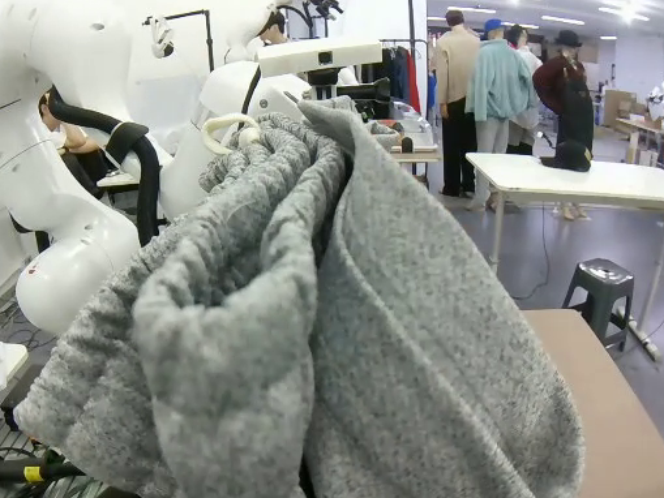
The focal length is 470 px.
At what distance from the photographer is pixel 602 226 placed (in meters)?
3.710

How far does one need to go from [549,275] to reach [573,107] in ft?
4.977

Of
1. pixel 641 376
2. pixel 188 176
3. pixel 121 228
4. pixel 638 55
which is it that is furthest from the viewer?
pixel 638 55

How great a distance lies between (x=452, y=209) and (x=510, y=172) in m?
2.231

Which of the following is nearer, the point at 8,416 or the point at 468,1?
the point at 8,416

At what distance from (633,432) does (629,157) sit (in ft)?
15.655

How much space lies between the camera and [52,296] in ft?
1.734

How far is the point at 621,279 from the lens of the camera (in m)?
1.935

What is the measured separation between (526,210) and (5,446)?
4199 mm

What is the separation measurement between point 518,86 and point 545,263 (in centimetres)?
151.5

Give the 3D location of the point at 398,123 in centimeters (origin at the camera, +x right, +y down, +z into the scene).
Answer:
(35.9, -67.6, 246.3)

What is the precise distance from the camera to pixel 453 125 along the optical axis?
4.018 metres

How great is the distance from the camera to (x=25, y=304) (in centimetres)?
52.5

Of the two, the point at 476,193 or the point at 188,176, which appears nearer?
the point at 188,176

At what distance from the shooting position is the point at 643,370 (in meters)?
1.933

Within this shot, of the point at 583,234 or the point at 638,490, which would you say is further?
the point at 583,234

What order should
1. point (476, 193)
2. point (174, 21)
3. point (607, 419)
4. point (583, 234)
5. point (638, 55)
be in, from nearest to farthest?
point (607, 419), point (174, 21), point (583, 234), point (476, 193), point (638, 55)

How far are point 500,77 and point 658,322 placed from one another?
2.212 m

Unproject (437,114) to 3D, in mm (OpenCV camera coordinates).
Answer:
(1048, -1337, 4476)

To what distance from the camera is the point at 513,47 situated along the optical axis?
12.236 feet

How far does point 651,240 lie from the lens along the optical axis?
340.6 cm

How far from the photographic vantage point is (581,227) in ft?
12.021

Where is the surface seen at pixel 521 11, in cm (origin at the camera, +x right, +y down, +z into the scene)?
(260.6, -327.4, 555.4)
